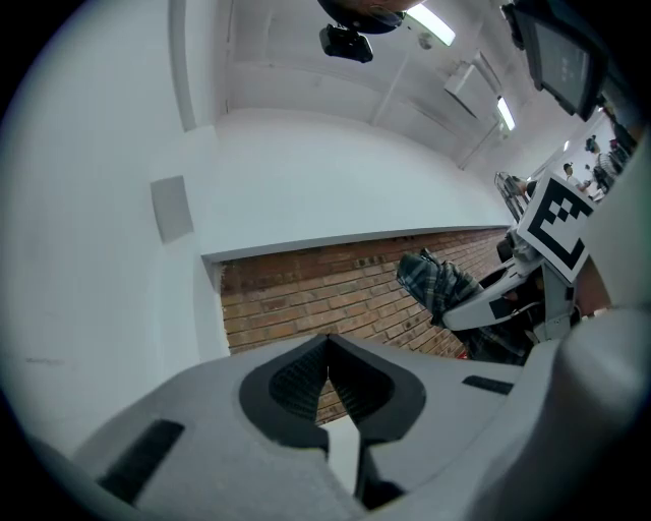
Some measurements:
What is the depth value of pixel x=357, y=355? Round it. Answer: 0.08 m
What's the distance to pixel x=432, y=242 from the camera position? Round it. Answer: 1.13 m
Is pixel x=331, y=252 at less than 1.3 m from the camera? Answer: yes
